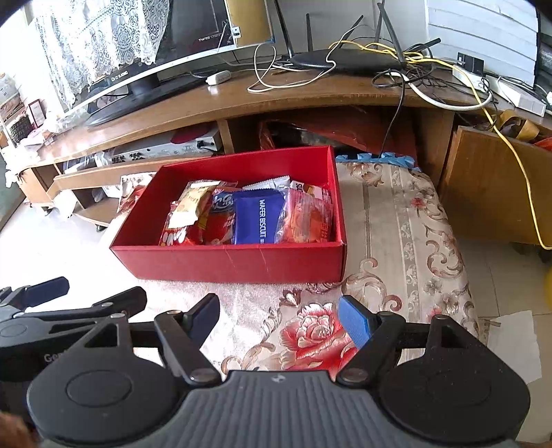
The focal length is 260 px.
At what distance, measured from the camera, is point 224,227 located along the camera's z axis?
0.31m

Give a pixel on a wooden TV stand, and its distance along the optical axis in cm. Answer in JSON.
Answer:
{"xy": [242, 97], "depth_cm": 39.1}

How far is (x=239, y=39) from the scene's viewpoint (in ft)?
1.44

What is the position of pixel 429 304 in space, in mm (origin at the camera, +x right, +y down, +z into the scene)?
(164, 71, 238)

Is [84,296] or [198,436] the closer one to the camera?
[198,436]

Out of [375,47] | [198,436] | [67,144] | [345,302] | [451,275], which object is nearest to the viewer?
[198,436]

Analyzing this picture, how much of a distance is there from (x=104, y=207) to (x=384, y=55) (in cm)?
93.2

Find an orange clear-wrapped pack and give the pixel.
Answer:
(307, 217)

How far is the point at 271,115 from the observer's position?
0.46 metres

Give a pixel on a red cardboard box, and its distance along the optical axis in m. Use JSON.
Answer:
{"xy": [235, 264], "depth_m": 0.259}

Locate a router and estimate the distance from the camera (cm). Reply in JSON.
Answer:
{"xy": [345, 57], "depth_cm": 41.3}

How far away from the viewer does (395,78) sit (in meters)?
0.35

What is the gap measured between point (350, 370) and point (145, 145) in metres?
0.59

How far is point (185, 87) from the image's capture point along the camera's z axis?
533 millimetres

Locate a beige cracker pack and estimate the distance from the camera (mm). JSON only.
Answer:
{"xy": [190, 203], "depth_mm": 302}

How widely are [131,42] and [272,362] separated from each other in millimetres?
781

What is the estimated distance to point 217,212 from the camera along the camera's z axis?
1.059 ft

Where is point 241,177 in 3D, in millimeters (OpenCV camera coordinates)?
(-58, -97, 391)

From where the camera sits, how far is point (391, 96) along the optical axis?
1.049 feet

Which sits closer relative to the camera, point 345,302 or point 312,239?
point 345,302

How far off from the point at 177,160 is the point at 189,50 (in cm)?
31.0

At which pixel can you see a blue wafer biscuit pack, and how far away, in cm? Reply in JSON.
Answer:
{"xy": [257, 217], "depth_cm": 29.4}

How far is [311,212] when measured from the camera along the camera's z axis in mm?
276
